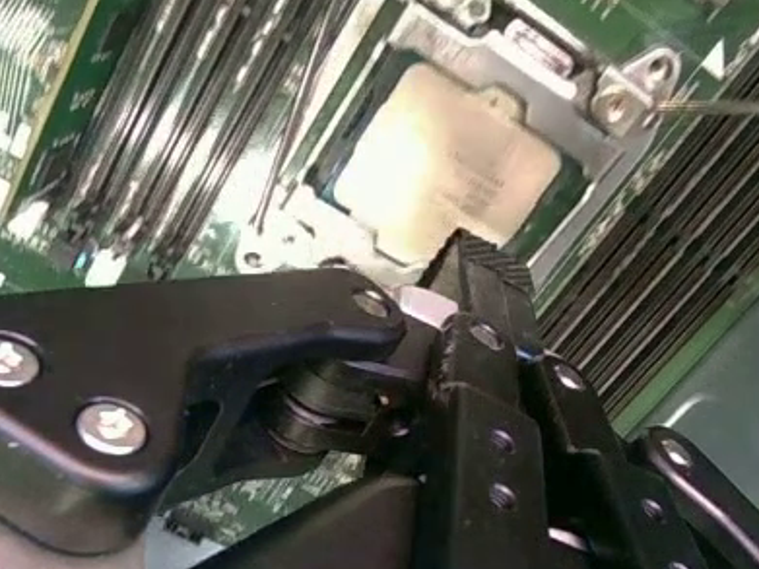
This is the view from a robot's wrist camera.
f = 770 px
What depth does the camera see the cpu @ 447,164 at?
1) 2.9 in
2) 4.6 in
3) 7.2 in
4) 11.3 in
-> 3
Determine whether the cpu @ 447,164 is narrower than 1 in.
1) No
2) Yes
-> 1
